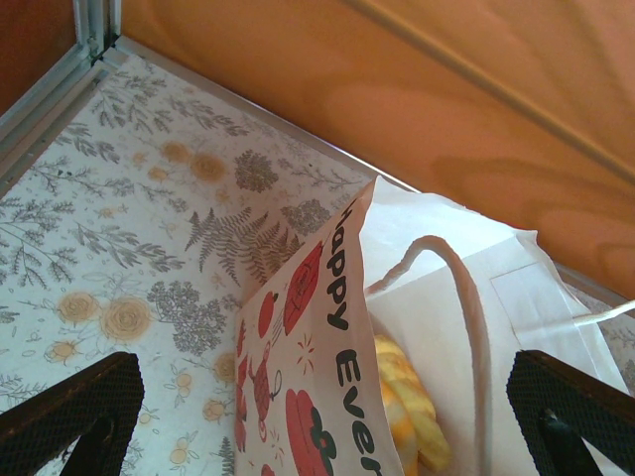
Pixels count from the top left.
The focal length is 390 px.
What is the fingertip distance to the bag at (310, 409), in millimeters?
About 103 mm straight-line.
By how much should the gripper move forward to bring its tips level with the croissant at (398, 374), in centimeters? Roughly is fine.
About 15 cm, forward only.
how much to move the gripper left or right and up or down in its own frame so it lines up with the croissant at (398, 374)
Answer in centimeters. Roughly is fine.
It's 6 cm right and 16 cm down in the gripper's frame.
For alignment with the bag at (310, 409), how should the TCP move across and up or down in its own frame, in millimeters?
To center the bag at (310, 409) on the tool axis, the gripper moves 6 mm left and 85 mm down.
